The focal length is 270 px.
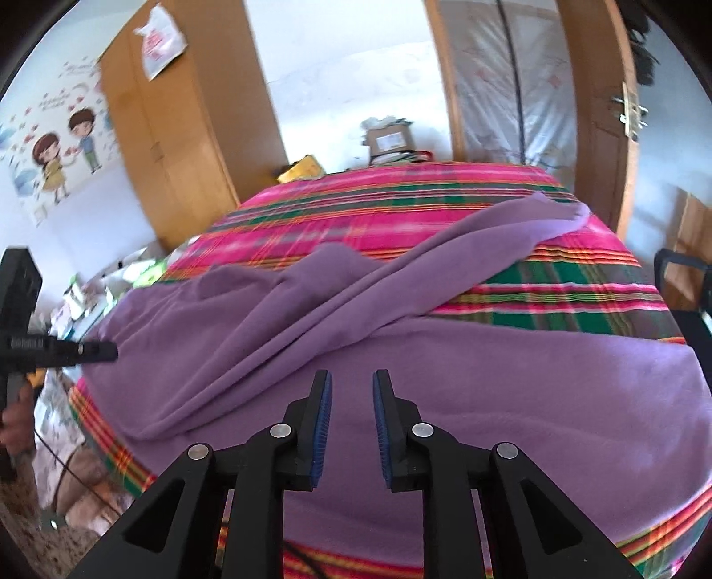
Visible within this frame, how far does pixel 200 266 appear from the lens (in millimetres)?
409

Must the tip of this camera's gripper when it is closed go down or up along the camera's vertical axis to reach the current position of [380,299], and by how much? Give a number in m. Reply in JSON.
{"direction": "up", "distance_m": 0.041}

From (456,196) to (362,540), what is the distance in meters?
0.449

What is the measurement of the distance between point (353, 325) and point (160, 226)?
5.730ft

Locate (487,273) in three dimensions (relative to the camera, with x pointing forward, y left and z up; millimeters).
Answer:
(232, -122, 30)

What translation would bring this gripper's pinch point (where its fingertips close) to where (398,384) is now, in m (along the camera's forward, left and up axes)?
(0.043, -0.027, -0.014)

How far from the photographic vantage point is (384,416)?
8.7 centimetres

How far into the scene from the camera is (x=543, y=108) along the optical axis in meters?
1.001

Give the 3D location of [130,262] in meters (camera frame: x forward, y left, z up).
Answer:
(1.167, 1.281, 0.250)

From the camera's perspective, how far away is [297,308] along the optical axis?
20.4 centimetres

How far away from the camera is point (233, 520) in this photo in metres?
0.043

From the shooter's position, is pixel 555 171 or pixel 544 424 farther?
pixel 555 171

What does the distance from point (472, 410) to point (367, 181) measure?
0.516 metres

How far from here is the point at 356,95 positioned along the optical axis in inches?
43.74

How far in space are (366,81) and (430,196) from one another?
1146 millimetres

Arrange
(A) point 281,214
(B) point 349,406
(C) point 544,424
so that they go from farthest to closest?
(A) point 281,214
(B) point 349,406
(C) point 544,424

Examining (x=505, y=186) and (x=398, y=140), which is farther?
(x=398, y=140)

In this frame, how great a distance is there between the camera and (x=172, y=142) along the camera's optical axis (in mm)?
927

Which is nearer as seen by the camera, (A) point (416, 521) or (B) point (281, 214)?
(A) point (416, 521)

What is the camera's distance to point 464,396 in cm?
15.3

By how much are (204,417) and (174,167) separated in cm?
140.5

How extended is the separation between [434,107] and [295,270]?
1.348 metres

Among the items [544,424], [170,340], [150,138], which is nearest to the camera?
[544,424]

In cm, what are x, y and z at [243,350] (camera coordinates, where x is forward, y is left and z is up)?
(19.2, 8.3, -3.3)

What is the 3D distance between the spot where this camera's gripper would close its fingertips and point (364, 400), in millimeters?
45

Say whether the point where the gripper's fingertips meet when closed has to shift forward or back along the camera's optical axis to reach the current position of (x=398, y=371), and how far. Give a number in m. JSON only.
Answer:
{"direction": "forward", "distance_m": 0.049}

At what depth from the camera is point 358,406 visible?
0.166 metres
